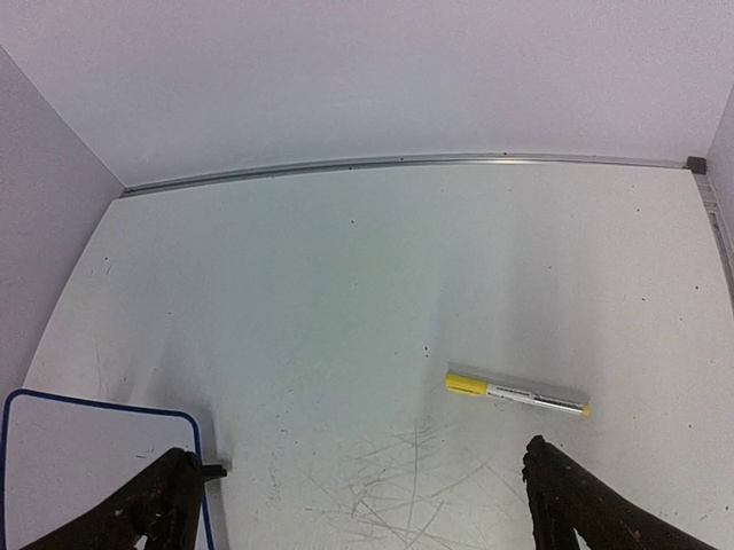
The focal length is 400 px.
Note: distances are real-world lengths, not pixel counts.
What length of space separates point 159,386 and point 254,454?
179 millimetres

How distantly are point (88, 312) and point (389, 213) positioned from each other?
0.563 meters

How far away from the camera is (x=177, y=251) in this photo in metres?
0.601

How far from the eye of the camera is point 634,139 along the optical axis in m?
0.421

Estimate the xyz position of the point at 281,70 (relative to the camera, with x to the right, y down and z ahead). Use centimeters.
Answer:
(-10.5, -28.0, 48.3)

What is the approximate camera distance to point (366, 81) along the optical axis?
473 mm

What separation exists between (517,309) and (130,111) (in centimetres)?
70.8

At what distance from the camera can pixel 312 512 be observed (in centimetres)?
33.4

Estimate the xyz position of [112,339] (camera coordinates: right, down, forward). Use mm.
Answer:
(-393, 102, 544)

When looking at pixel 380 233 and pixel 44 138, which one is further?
pixel 44 138

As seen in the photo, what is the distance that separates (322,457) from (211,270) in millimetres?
318

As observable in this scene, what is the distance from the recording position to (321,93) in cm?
50.5

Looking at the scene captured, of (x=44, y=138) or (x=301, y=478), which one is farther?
(x=44, y=138)

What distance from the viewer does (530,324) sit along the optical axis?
14.50 inches

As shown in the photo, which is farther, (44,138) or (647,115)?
(44,138)

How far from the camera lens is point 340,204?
1.758ft

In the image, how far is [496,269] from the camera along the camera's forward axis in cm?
41.2

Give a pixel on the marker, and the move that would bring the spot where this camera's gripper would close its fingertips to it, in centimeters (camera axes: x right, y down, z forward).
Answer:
(516, 392), offset (14.5, 5.7, 24.3)
